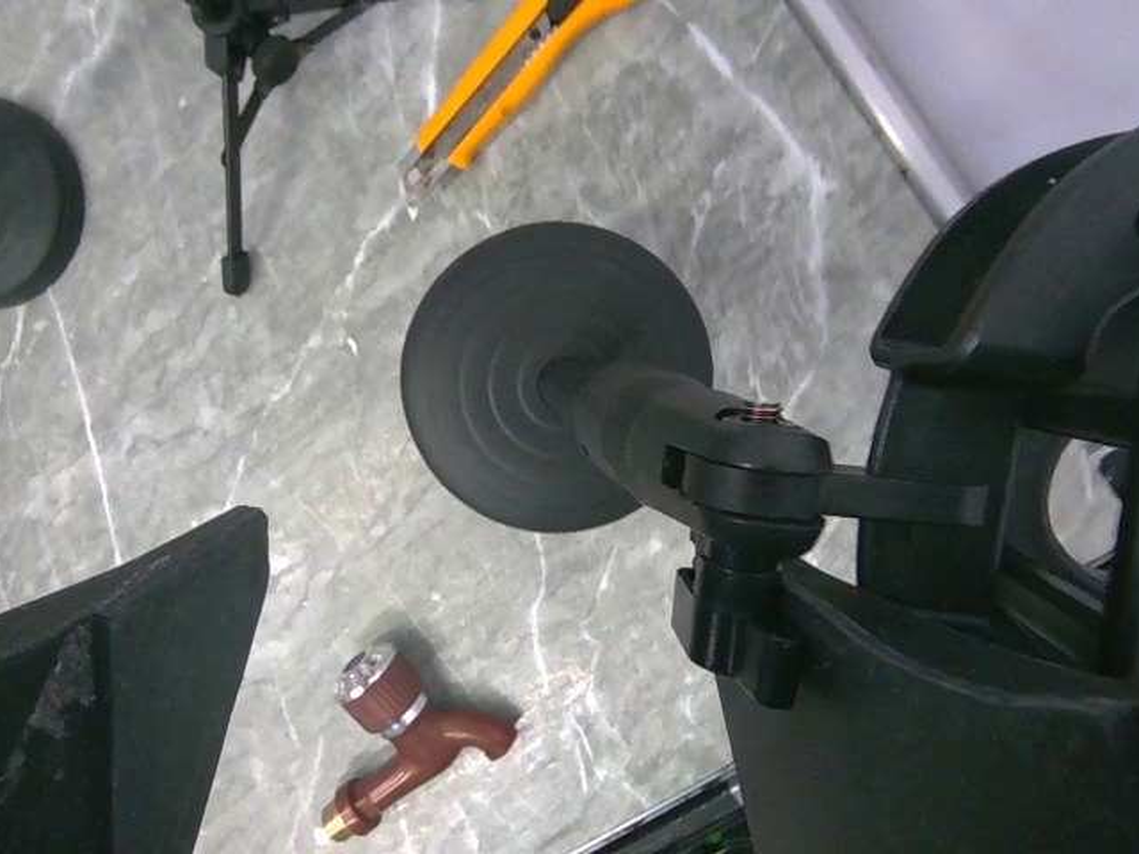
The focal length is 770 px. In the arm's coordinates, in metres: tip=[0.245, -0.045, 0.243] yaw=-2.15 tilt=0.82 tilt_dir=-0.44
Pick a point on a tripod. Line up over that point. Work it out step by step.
Tripod: pixel (273, 52)
Going straight down, the gripper lands at: (567, 435)
Gap right in the picture ≈ -0.119 m
Gap up in the picture ≈ 0.166 m
Picture right, in the arm's axes = (cos(yaw), sin(yaw)) = (cos(-2.15), sin(-2.15)) = (-0.547, -0.837)
Picture up, in the arm's axes = (-sin(yaw), cos(yaw)) = (0.837, -0.547)
Move = gap right × picture right + gap up × picture up = -0.119 × (-0.547, -0.837) + 0.166 × (0.837, -0.547) = (0.204, 0.009) m
Target = tip + move = (0.245, -0.045) + (0.204, 0.009) = (0.449, -0.036) m
Length of the move = √(0.204² + 0.009²) = 0.204 m
Lined up to begin with (within 0.02 m)? 0.204 ≥ 0.02, so no
